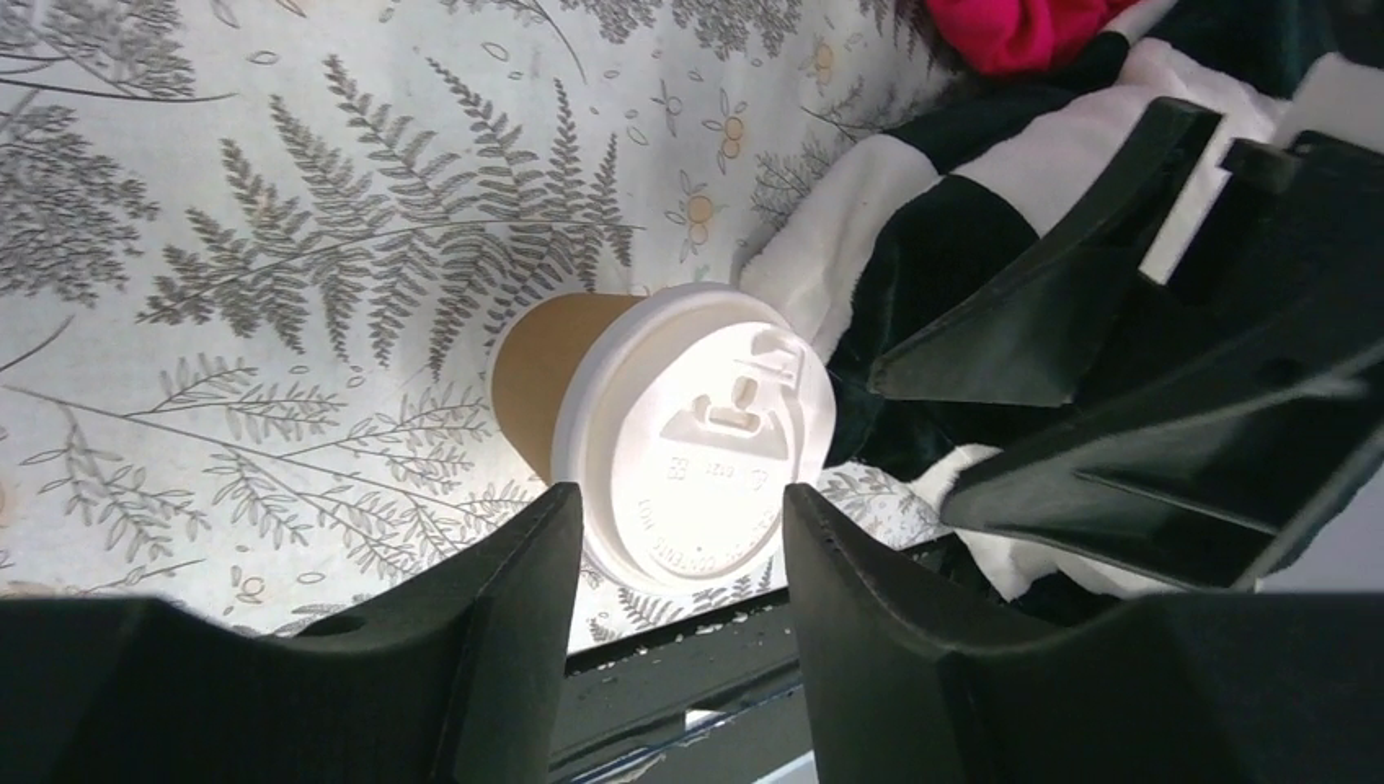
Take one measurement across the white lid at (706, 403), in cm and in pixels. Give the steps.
Actual size ~ 8.5 cm
Edges: (618, 581), (758, 300)
Size in pixels = sqrt((758 - 618)**2 + (581 - 300)**2) = 314 px
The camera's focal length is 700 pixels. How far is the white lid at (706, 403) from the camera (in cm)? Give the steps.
Depth = focal length * actual size / size in pixels = 700 * 8.5 / 314 = 18.9 cm
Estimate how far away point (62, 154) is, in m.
0.171
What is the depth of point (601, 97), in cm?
25.3
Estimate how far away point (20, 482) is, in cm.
18.2
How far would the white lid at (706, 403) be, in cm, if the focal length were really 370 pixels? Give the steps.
Depth = focal length * actual size / size in pixels = 370 * 8.5 / 314 = 10.0 cm
